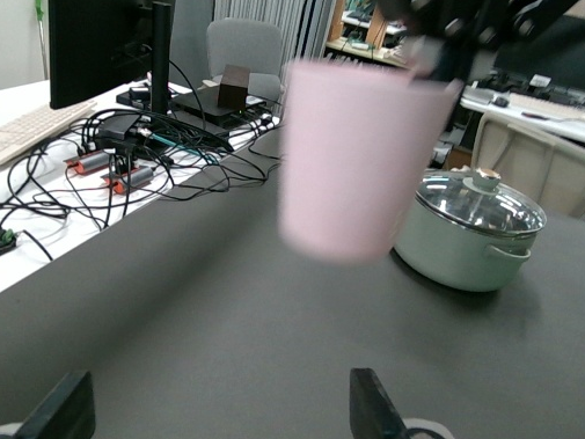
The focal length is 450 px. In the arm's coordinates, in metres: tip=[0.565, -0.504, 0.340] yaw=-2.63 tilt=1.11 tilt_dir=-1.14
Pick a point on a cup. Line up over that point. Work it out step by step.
Cup: at (364, 161)
Where the gripper would land: below the image
Error right in the image: about 0.085 m
Error up in the image: about 0.175 m
Image right, in the arm's axes = (cos(yaw), sin(yaw)) = (cos(-2.63), sin(-2.63)) = (-0.872, -0.490)
Image up, in the arm's axes = (-sin(yaw), cos(yaw)) = (0.490, -0.872)
Move = error right * image right + error up * image up = 0.085 * (-0.872, -0.490) + 0.175 * (0.490, -0.872) = (0.012, -0.194) m
Goal = tip + move = (0.565, -0.504) + (0.012, -0.194) = (0.577, -0.698) m
Length of the move = sqrt(0.012^2 + (-0.194)^2) = 0.194 m
Already lined up (within 0.02 m)? 0.194 >= 0.02, so no
